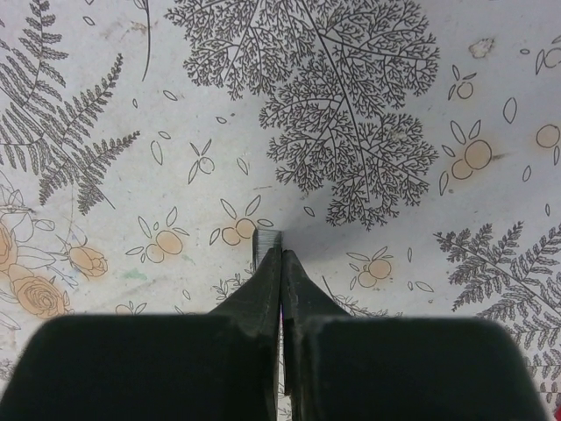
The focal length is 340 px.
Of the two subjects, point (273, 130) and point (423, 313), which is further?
point (423, 313)

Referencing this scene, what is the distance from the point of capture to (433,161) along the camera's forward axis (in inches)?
5.15

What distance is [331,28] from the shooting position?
11.7 cm

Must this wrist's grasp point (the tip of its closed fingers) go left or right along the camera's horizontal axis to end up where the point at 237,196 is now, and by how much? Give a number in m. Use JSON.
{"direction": "left", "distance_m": 0.019}

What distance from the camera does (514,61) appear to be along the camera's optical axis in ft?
0.378

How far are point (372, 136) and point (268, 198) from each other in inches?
1.89

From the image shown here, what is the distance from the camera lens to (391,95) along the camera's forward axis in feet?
0.404

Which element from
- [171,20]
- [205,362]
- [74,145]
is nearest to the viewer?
[205,362]

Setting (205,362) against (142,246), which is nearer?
(205,362)

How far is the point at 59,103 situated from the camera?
136 mm

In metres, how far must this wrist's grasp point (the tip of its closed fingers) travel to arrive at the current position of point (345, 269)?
0.029

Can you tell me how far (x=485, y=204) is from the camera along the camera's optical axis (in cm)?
13.5

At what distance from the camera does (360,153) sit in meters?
0.132

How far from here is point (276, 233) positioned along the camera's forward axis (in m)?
0.149

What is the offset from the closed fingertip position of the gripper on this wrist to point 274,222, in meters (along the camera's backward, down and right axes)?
(0.002, -0.015, -0.003)

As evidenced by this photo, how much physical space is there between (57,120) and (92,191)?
3.1cm

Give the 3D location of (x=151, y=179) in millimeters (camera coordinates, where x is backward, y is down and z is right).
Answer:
(-145, -15, -56)

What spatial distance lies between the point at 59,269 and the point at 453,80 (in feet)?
0.631

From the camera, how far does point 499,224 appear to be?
13.8 centimetres

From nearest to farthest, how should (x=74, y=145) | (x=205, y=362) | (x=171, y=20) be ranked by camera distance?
1. (x=205, y=362)
2. (x=171, y=20)
3. (x=74, y=145)

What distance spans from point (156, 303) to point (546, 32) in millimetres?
191

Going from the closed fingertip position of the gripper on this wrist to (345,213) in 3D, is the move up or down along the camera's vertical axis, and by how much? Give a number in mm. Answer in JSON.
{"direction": "up", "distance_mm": 19}

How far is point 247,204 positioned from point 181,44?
0.065 meters

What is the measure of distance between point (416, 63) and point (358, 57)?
0.79 inches

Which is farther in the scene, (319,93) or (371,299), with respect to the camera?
(371,299)

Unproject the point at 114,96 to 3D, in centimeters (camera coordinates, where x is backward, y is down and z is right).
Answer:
(-13.3, -4.6, -6.6)

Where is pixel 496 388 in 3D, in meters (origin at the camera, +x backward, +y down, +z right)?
(-0.030, 0.015, 0.019)
